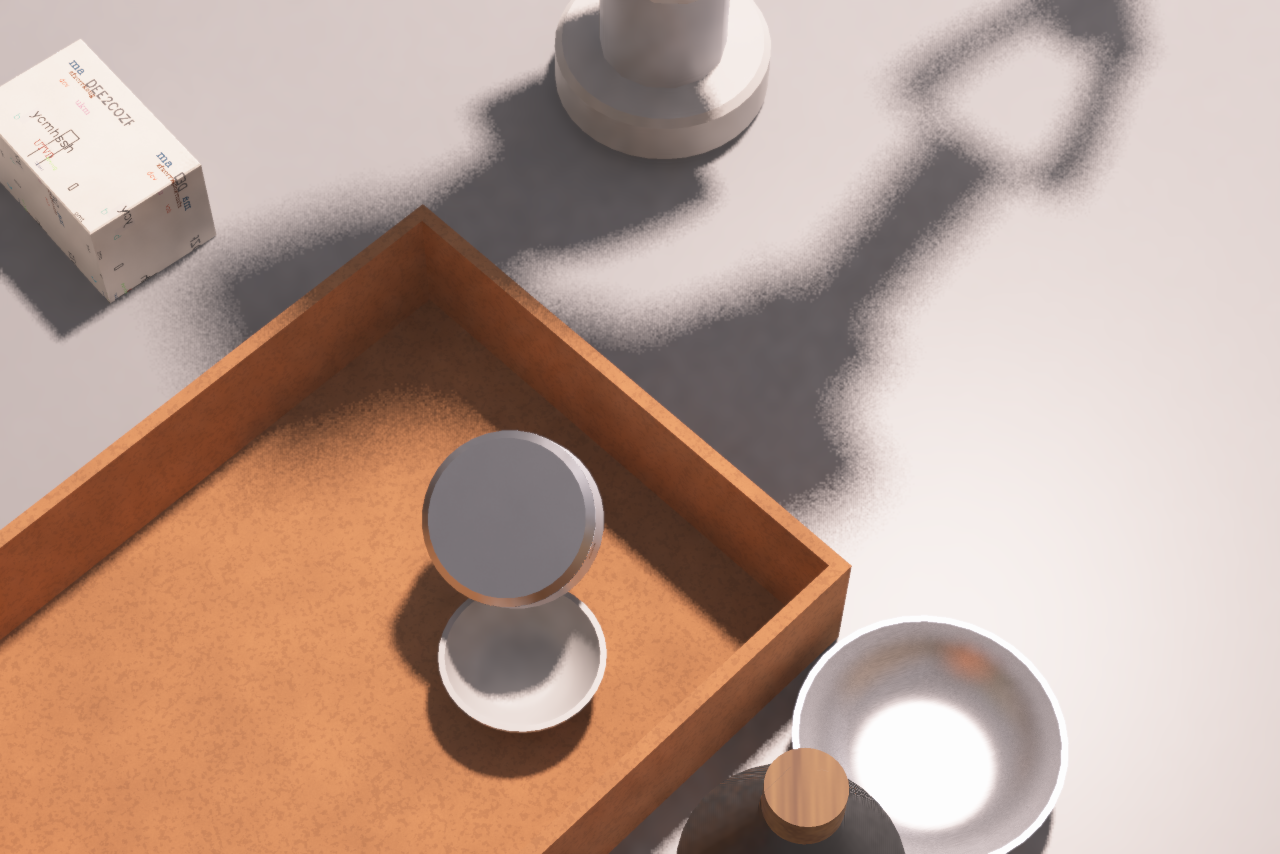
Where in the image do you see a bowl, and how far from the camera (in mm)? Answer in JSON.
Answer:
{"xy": [522, 662], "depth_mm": 1244}

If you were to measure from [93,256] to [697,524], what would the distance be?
13.75 inches

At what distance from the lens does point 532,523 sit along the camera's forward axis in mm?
1204

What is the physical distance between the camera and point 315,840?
119.8 cm

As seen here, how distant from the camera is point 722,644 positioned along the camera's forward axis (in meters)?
1.255

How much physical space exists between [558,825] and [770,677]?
0.145m

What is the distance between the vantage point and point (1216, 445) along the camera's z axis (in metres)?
1.324

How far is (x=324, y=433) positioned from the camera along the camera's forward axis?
131.6cm

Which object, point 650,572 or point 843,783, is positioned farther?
point 650,572

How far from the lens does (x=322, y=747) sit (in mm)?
1223

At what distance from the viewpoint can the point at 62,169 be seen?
132.6 centimetres

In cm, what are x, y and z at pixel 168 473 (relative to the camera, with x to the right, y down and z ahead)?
(-23.8, 2.3, 127.0)

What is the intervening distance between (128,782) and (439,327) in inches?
11.75

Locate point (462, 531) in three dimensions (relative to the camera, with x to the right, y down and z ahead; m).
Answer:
(-0.085, 0.050, 1.208)

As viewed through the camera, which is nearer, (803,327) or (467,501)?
(467,501)

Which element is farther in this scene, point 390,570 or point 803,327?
point 803,327

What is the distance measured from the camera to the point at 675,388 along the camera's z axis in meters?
1.337

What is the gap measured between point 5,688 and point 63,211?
25.6 cm
